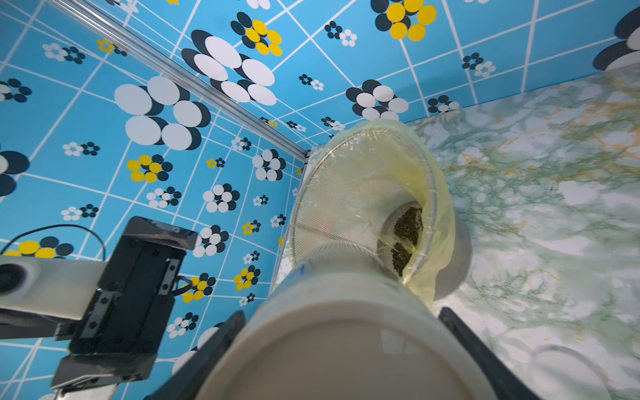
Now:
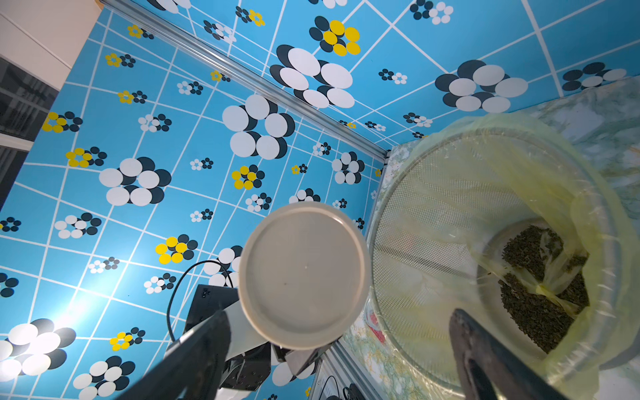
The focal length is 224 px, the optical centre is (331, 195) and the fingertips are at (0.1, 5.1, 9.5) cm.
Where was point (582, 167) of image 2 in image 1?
[423, 153]
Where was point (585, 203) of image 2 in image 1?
[423, 173]
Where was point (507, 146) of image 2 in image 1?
[388, 141]
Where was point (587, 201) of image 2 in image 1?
[424, 172]
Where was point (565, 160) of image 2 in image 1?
[415, 148]
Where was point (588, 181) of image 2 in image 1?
[424, 160]
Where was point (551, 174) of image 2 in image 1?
[409, 158]
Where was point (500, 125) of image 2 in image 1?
[383, 126]
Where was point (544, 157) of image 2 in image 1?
[405, 147]
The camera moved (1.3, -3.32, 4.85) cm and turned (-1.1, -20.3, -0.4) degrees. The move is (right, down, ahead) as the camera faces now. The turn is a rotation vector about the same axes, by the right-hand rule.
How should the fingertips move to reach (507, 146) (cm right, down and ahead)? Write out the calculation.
Match in image 1: (388, 141)
Lens distortion: small
With the camera's turn undone = (388, 141) rotated by (1.1, 20.3, 0.4) degrees = (487, 127)
Parallax in x = 487 - 507 = -20 px
Pixels from centre = 487 - 331 = 156 px
Depth = (focal length × move right - pixels from centre × move ahead) / parallax = (224 × 1.3 - 156 × 4.85) / (-20) = (291.2 - 756.6) / (-20) = -465.4 / (-20) = 23.3 cm
Right of the camera ≈ 18.2 cm
Down from the camera ≈ -4.8 cm
From the fingertips = (right, down, depth) - fingertips = (18.2, -4.8, 23.3) - (0.1, 5.1, 9.5) = (18.1, -9.9, 13.8) cm
If I closed now, would that point be between the fingertips? no
